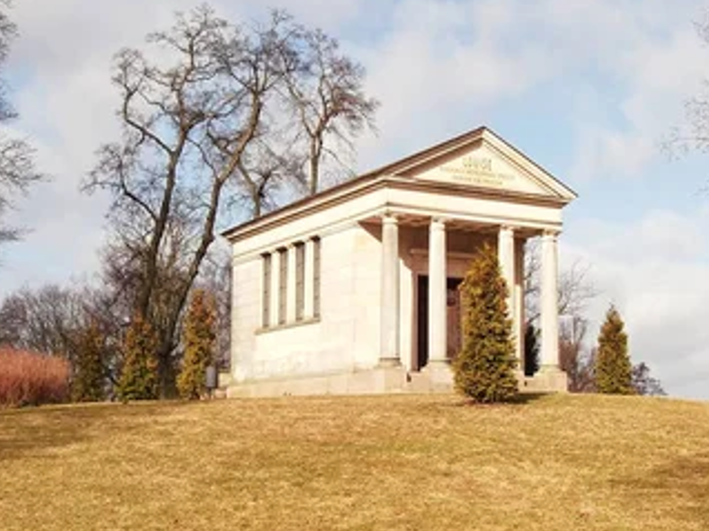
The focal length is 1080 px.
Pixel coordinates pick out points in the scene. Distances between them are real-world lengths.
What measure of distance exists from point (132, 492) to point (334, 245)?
17.2 meters

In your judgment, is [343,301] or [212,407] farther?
[343,301]

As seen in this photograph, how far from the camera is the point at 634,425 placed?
67.8 ft

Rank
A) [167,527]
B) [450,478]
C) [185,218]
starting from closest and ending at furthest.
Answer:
[167,527] → [450,478] → [185,218]

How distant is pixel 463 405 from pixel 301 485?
29.4 ft

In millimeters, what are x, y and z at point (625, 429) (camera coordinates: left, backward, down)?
(-5093, -20061, 3089)

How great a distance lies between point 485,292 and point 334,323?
8.22 m

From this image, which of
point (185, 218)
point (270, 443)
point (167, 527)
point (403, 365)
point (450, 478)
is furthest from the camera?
point (185, 218)

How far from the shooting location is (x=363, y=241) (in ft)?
99.0

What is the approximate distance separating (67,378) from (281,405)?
277 inches

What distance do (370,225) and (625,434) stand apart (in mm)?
12381

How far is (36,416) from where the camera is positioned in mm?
21713

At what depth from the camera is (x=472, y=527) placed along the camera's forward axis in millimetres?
12649

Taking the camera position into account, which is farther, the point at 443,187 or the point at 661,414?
the point at 443,187

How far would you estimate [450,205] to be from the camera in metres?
29.7

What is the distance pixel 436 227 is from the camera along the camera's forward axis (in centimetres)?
2937

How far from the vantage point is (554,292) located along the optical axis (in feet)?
101

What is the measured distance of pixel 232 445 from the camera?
711 inches

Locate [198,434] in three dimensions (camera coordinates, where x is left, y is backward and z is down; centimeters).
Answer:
(276, -1930, 301)

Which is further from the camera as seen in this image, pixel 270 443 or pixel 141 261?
pixel 141 261

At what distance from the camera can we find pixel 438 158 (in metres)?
29.7

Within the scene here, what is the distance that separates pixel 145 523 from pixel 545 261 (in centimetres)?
2013

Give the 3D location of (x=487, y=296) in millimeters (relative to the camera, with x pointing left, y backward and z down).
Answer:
(-2858, -23091, 670)
